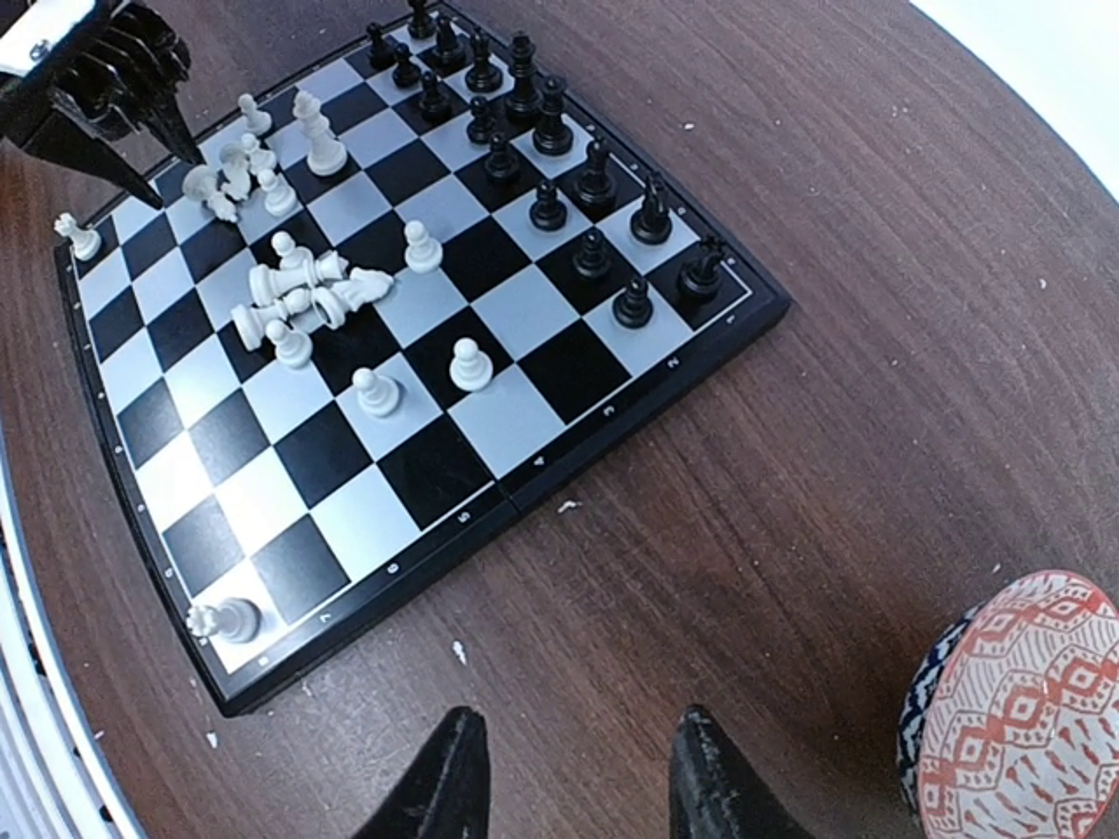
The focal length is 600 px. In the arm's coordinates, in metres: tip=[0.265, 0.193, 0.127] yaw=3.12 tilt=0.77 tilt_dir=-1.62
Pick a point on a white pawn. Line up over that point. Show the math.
White pawn: pixel (472, 367)
Going straight down, the gripper lands at: (568, 676)
Gap right in the image ≈ -0.033 m
Gap up in the image ≈ 0.110 m
Image right, in the arm's axes = (cos(yaw), sin(yaw)) = (cos(3.12), sin(3.12)) = (-1.000, 0.022)
Image up, in the arm's axes = (-sin(yaw), cos(yaw)) = (-0.022, -1.000)
Move = gap right * image right + gap up * image up = -0.033 * (-1.000, 0.022) + 0.110 * (-0.022, -1.000) = (0.031, -0.111) m
New position = tip + move = (0.265, 0.193) + (0.031, -0.111) = (0.296, 0.082) m
Distance to move = sqrt(0.031^2 + (-0.111)^2) = 0.115 m
Lined up before the move (within 0.02 m)? 0.115 >= 0.02, so no
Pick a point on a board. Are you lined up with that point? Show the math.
Board: pixel (266, 493)
Going straight down, the gripper lands at: (568, 676)
Gap right in the image ≈ -0.114 m
Gap up in the image ≈ 0.064 m
Image right, in the arm's axes = (cos(yaw), sin(yaw)) = (cos(3.12), sin(3.12)) = (-1.000, 0.022)
Image up, in the arm's axes = (-sin(yaw), cos(yaw)) = (-0.022, -1.000)
Move = gap right * image right + gap up * image up = -0.114 * (-1.000, 0.022) + 0.064 * (-0.022, -1.000) = (0.113, -0.067) m
New position = tip + move = (0.265, 0.193) + (0.113, -0.067) = (0.378, 0.126) m
Distance to move = sqrt(0.113^2 + (-0.067)^2) = 0.131 m
Lined up (within 0.02 m)? 0.131 >= 0.02, so no
